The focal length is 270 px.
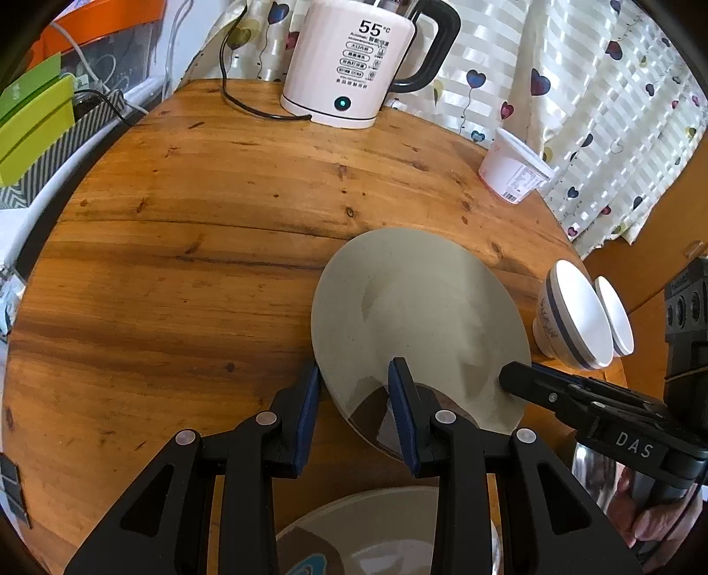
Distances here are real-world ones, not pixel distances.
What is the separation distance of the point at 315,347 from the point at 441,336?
0.09 meters

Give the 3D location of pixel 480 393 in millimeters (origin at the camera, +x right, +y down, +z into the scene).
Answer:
(80, 60, 147)

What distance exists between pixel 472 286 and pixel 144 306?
0.22 meters

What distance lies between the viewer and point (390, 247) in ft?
0.56

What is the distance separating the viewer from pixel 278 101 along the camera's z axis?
31.1cm

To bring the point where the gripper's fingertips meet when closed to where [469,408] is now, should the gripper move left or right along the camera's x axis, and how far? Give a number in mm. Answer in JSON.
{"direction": "right", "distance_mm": 69}

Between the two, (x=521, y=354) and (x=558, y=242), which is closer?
(x=521, y=354)

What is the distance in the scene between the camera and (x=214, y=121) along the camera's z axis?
0.791 ft

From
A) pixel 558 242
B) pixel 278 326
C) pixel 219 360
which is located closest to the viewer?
pixel 219 360

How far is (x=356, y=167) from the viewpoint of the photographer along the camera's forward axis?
0.860 ft

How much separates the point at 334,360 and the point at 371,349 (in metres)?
0.03

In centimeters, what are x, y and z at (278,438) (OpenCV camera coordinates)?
(-2.2, 4.2, 7.1)

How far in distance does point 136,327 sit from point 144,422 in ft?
0.18

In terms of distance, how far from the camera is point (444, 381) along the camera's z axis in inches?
5.77

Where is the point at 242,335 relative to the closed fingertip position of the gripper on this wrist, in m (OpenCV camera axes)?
(-0.061, -0.013, 0.012)

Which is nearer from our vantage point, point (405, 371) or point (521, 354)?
point (405, 371)

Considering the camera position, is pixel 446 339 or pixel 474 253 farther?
pixel 474 253

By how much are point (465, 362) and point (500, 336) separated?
0.04m

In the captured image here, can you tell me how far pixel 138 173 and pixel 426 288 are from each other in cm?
26.6

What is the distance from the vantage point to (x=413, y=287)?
0.17m

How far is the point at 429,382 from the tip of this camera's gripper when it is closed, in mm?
48

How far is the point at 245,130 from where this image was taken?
9.62 inches

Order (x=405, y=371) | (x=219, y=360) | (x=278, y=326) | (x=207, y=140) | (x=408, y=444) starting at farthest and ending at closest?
1. (x=207, y=140)
2. (x=278, y=326)
3. (x=219, y=360)
4. (x=405, y=371)
5. (x=408, y=444)

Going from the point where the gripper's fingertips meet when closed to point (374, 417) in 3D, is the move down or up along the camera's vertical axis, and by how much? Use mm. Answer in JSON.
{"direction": "down", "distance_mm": 19}

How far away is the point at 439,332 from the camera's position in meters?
0.16

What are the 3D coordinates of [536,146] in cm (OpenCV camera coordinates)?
(41.6, -33.8, 43.6)

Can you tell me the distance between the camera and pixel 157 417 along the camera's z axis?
4.07 inches
